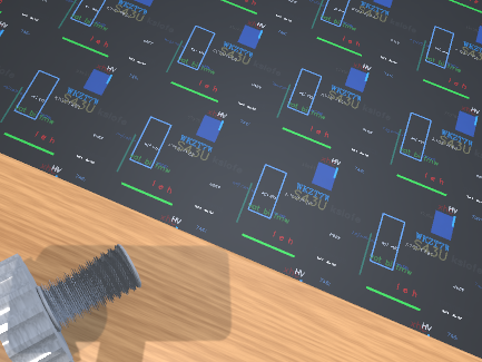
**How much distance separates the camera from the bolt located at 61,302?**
0.18 metres

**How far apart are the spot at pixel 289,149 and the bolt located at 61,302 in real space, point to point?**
1.17 metres

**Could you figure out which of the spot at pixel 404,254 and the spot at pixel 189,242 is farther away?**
the spot at pixel 404,254

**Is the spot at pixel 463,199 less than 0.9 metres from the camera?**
no

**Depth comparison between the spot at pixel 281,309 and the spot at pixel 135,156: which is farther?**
the spot at pixel 135,156

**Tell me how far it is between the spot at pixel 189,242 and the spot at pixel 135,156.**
1.03 metres

